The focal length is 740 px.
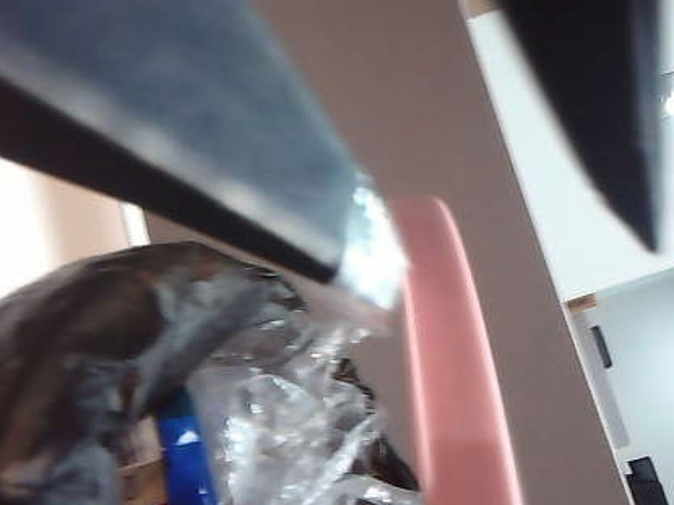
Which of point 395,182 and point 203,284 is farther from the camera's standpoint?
point 395,182

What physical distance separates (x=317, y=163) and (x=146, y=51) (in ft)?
0.086

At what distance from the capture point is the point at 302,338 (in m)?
0.251

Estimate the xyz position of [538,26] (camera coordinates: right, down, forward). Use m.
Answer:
(0.017, -0.019, 0.062)

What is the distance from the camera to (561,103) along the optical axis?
0.070 metres

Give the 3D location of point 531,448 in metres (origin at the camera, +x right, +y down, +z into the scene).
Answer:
(0.144, 0.146, 0.539)

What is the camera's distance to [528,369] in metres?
0.544

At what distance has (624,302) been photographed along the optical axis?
548.2cm

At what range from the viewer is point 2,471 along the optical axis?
0.127 m

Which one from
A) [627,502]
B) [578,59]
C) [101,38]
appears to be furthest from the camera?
[627,502]

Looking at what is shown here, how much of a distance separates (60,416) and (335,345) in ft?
0.406

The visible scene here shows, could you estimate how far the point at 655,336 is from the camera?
534.6 centimetres

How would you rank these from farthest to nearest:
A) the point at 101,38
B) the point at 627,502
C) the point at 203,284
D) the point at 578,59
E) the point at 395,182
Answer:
the point at 395,182 → the point at 627,502 → the point at 203,284 → the point at 101,38 → the point at 578,59

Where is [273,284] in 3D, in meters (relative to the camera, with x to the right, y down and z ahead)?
(-0.022, 0.011, 0.255)

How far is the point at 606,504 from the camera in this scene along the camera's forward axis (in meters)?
0.520

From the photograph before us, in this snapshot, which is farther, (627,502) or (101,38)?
(627,502)

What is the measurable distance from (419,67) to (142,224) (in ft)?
1.025

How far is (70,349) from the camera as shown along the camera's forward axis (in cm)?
14.9

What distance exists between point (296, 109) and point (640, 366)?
226.24 inches

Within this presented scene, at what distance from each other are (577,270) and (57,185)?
1.748m

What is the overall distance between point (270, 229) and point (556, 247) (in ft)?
6.796

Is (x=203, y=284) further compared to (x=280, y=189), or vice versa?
(x=203, y=284)

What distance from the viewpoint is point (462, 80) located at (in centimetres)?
57.3
